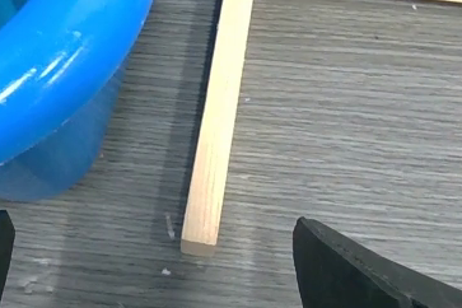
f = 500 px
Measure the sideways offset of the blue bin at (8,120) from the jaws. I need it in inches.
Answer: Left by 0.8 inches
